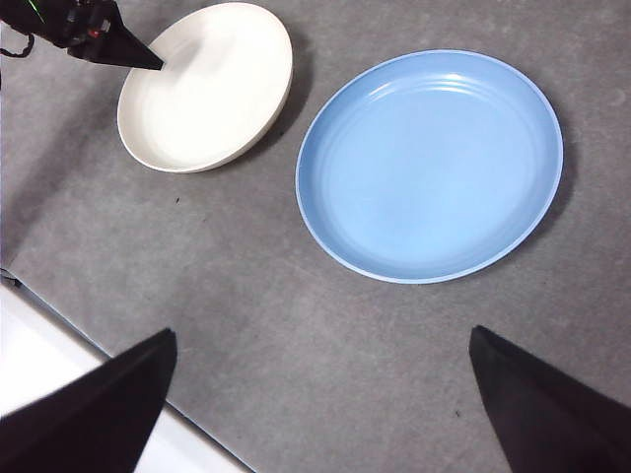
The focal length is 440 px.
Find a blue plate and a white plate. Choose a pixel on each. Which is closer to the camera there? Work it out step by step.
Blue plate: at (430, 163), depth ≈ 35.9 cm
White plate: at (202, 84), depth ≈ 47.3 cm
Depths: 35.9 < 47.3
Closer to the camera: blue plate
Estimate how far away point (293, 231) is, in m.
0.38
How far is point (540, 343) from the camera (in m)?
0.29
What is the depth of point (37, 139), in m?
0.55
